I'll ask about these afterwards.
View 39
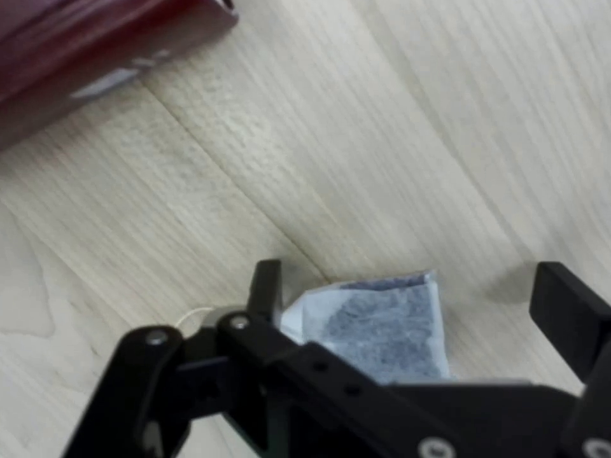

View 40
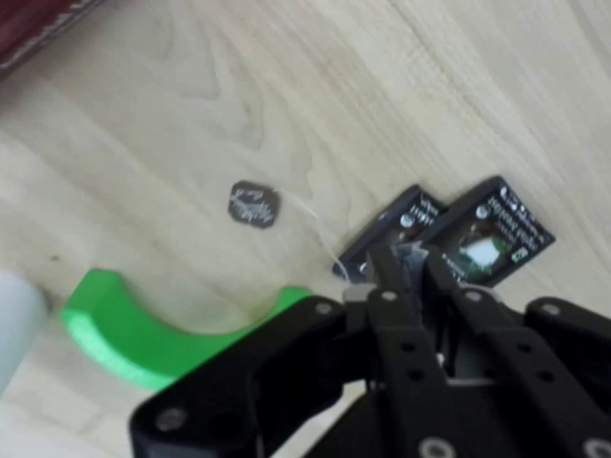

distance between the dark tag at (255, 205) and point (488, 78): 5in
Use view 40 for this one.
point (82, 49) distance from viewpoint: 9in
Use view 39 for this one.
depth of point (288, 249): 6in
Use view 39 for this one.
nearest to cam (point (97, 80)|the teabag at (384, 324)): Point (97, 80)
